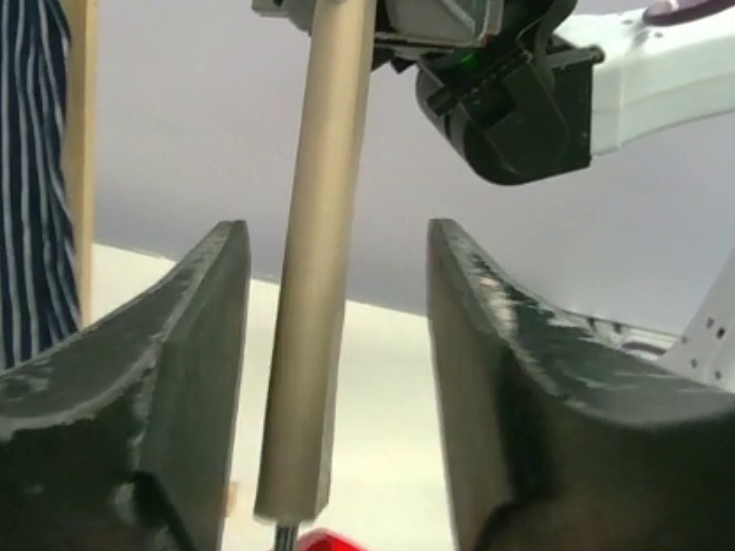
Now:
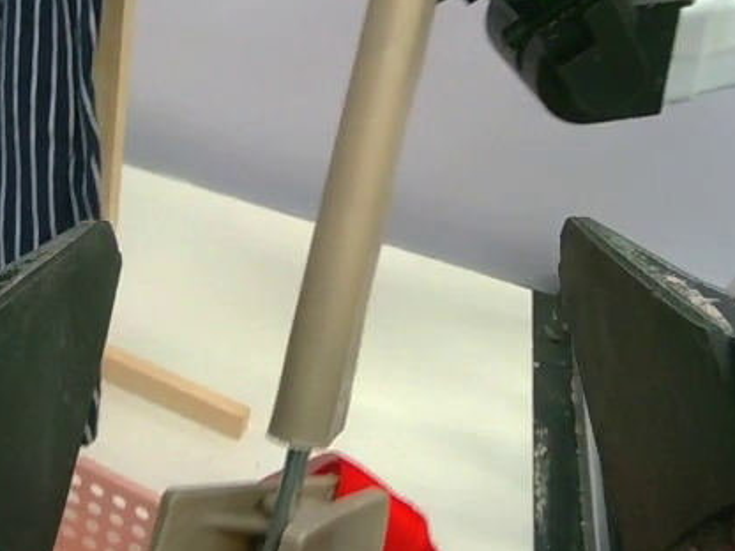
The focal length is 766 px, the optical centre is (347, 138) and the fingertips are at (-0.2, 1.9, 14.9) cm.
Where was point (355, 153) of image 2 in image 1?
[309, 221]
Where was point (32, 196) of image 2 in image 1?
[10, 281]
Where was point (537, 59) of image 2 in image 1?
[463, 125]
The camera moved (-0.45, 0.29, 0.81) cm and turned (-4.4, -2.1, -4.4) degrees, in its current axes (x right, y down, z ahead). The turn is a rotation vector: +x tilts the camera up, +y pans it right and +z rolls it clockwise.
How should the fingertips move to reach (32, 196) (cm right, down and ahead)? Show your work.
Same point in image 1: (10, 281)
Lens distortion: small
Corrected for the turn = (10, 281) rotated by (4.4, 2.1, 4.4) degrees = (39, 195)
Disparity in x = 39 − 32 = 7 px, too small to triangulate
Depth by eye ≈ 24.5 cm
Right of the camera = (x − centre x) × depth / focal length = (32 − 347) × 24.5 / 766 = -10.1 cm
Down from the camera = (y − centre y) × depth / focal length = (196 − 138) × 24.5 / 766 = 1.9 cm
From the fingertips = (right, down, depth) − fingertips = (-10.1, 1.9, 24.5) − (-0.2, 1.9, 14.9) = (-9.9, 0.0, 9.6) cm
Between the fingers? no
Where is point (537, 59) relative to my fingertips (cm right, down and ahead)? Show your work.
Same point in image 1: (463, 125)
Lens distortion: too large to triangulate
Depth by eye ≈ 32.0 cm
Right of the camera = (x − centre x) × depth / focal length = (537 − 347) × 32.0 / 766 = 7.9 cm
Down from the camera = (y − centre y) × depth / focal length = (59 − 138) × 32.0 / 766 = -3.3 cm
From the fingertips = (right, down, depth) − fingertips = (7.9, -3.3, 32.0) − (-0.2, 1.9, 14.9) = (8.1, -5.2, 17.1) cm
Between the fingers? no
